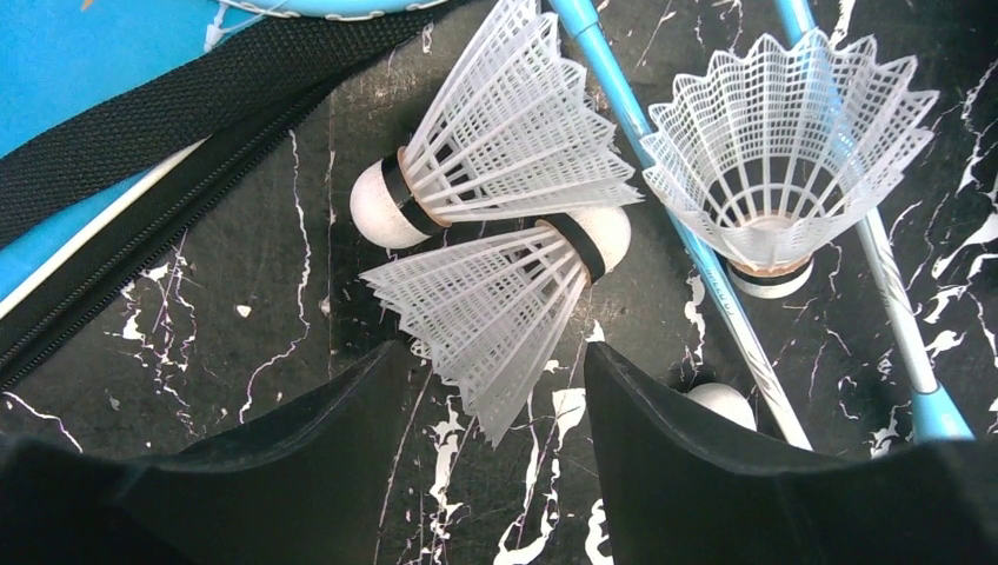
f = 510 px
From the wrist camera view, is the white shuttlecock at [787, 140] on the gripper's left side? Return a boolean. false
would 3 in of forward travel leave the gripper short of the white shuttlecock at [787, 140]
Return a boolean. false
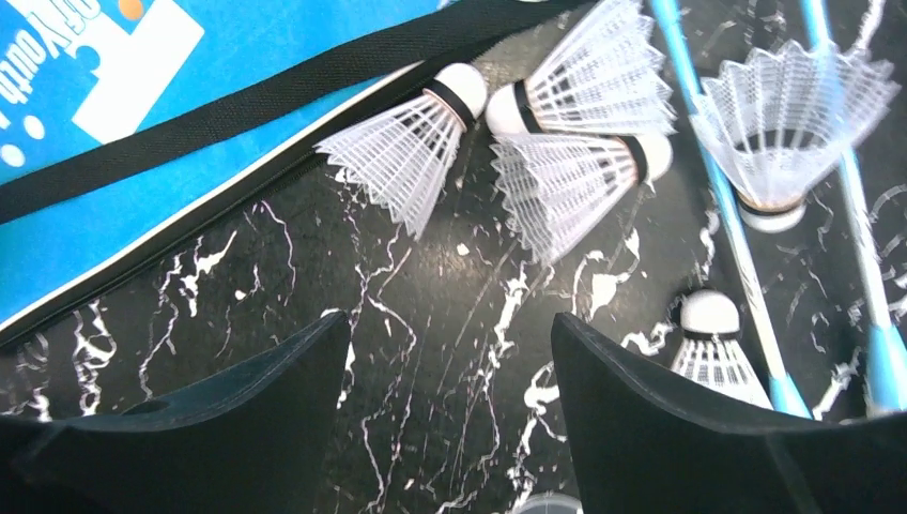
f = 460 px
From the wrist camera view, is the bag at [234, 80] on the gripper's left side? Return a boolean. true
would 8 in of forward travel leave the gripper short of the bag at [234, 80]
Return a boolean. false
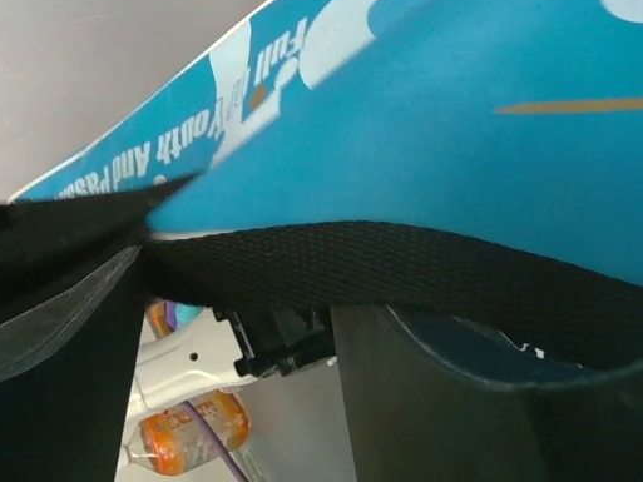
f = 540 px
From the wrist camera view, is the black strap on the gripper's left side? Return a boolean. false
